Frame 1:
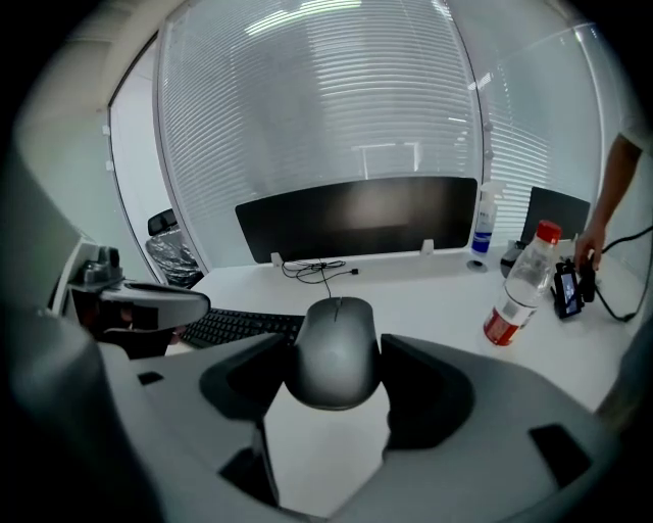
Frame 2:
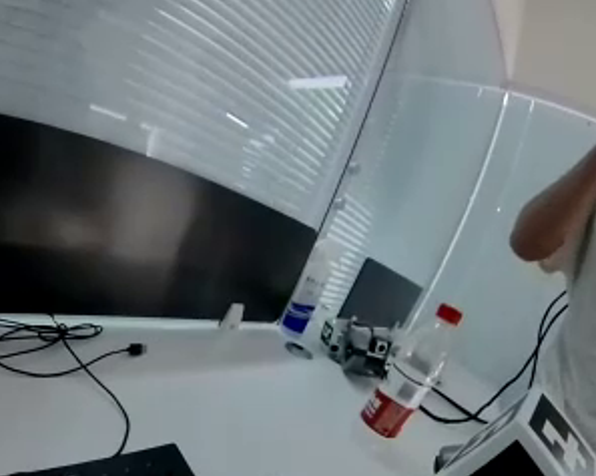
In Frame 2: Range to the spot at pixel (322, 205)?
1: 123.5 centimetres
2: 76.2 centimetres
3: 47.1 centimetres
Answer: 2
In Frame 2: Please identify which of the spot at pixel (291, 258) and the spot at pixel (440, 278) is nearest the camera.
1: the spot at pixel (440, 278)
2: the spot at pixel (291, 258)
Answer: 2
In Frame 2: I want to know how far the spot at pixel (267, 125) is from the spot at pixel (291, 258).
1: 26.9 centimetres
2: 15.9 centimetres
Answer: 1
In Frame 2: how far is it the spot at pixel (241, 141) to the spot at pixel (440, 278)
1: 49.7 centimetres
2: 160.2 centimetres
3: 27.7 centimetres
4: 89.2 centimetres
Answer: 2
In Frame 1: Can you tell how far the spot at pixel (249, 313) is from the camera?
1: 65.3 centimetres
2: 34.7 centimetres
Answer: 2
